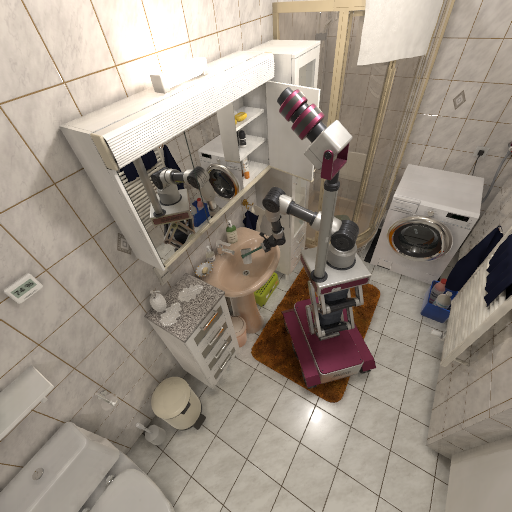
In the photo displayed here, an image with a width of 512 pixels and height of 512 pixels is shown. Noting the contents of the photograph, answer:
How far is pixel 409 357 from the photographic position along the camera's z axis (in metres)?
2.15

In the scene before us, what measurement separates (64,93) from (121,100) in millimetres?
195

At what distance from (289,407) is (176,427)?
2.626ft

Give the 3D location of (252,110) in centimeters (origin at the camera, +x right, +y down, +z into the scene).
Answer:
(-2.0, -84.7, 158.0)

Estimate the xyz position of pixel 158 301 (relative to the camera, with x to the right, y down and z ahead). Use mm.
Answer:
(-529, 247, 1471)

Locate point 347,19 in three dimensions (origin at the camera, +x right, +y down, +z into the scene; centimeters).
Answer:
(48.2, -124.5, 142.9)

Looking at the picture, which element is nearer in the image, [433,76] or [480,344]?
[480,344]

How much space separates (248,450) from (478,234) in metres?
2.60

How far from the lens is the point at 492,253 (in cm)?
160.9

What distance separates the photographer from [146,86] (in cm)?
108.8

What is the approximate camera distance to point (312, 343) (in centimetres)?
199.9

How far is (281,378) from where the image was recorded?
2113mm

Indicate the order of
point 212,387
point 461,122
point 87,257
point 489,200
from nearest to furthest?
point 87,257 → point 212,387 → point 461,122 → point 489,200

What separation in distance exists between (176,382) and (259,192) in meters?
1.48

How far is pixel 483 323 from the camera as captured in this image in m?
1.35

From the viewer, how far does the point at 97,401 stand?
145.3cm

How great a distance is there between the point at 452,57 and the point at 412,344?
2.17 meters

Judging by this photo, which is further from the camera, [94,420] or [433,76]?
[433,76]

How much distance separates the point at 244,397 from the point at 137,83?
6.660 ft

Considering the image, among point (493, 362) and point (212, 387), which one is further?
point (212, 387)

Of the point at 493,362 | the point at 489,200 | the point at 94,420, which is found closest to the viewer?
the point at 493,362

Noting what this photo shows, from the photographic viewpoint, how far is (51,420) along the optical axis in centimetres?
124.5

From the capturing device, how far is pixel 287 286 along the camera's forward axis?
2.71 m
